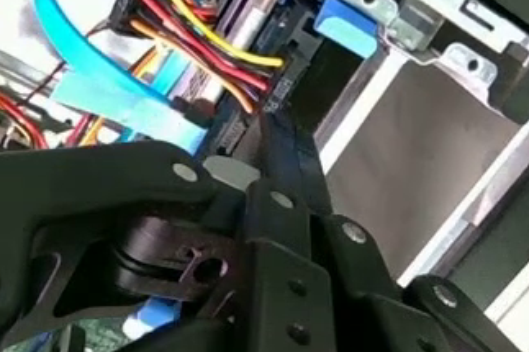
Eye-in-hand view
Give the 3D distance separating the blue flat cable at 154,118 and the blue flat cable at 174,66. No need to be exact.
about 10 centimeters

